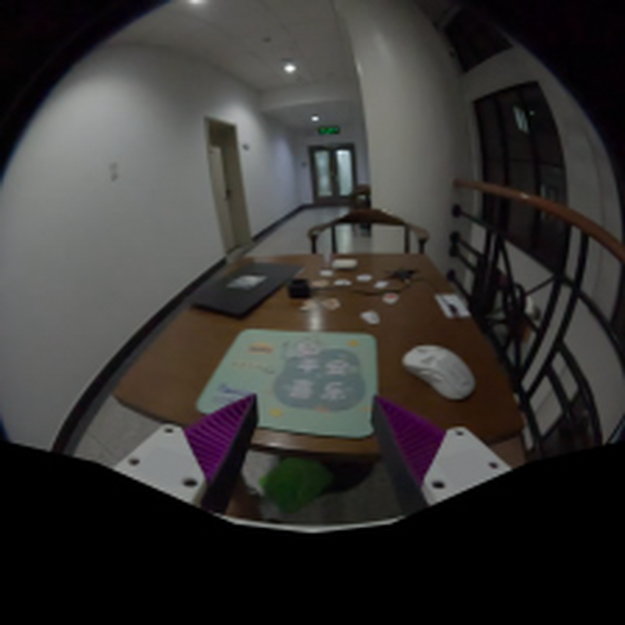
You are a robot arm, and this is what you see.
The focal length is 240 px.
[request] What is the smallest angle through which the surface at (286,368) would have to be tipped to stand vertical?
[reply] roughly 89 deg
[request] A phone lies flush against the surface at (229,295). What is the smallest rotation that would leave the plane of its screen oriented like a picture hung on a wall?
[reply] roughly 89 deg
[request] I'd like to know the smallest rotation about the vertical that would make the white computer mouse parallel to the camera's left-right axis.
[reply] roughly 53 deg
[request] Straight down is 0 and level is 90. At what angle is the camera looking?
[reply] roughly 59 deg
